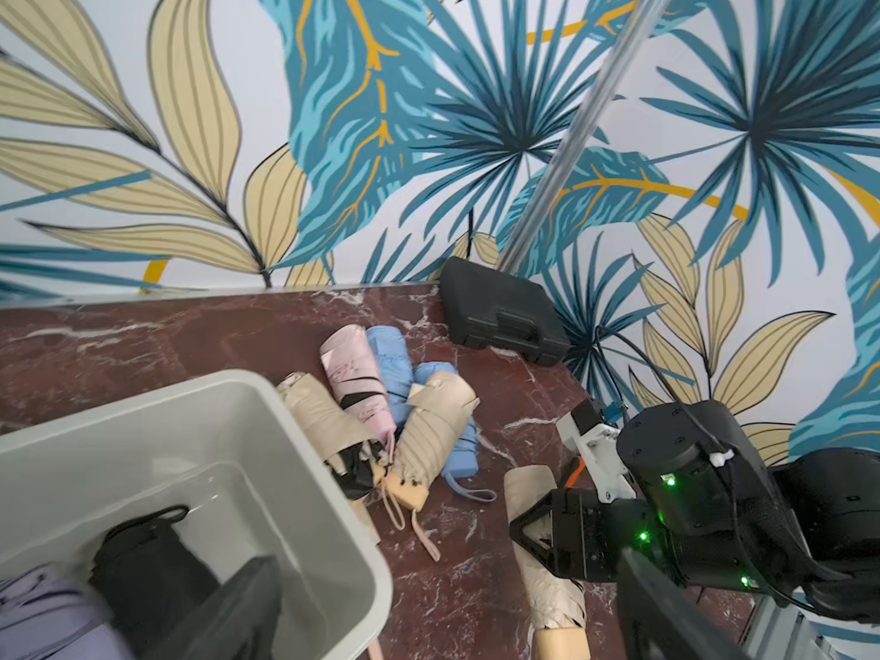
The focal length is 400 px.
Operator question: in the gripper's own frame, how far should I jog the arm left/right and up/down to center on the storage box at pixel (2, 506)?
27.9 cm left and 10.9 cm down
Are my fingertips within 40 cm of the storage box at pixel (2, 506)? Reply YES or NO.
YES
